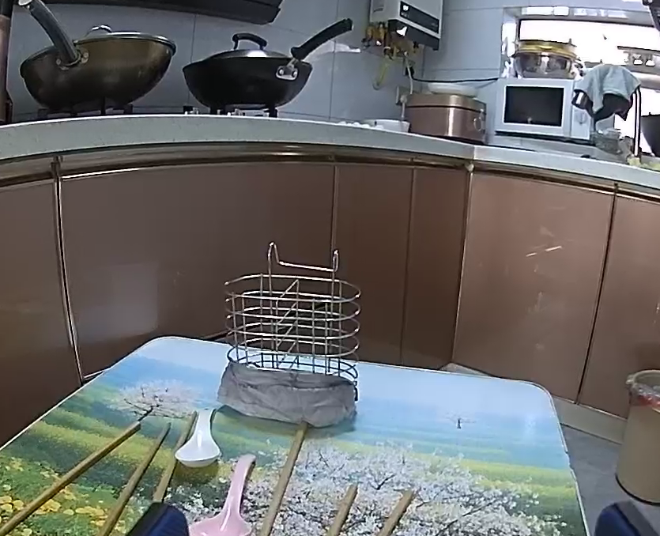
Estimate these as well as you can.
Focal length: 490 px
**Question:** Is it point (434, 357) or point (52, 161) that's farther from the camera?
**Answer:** point (434, 357)

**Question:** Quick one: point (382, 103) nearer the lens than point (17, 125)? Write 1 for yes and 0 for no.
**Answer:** 0

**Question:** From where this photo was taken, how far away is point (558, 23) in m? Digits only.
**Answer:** 1.73

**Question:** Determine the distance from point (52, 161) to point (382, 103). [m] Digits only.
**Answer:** 1.58

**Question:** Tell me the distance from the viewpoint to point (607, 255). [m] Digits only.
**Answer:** 1.17

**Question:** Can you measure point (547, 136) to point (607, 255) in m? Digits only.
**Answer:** 0.74

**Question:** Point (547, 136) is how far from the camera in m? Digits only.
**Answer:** 1.72

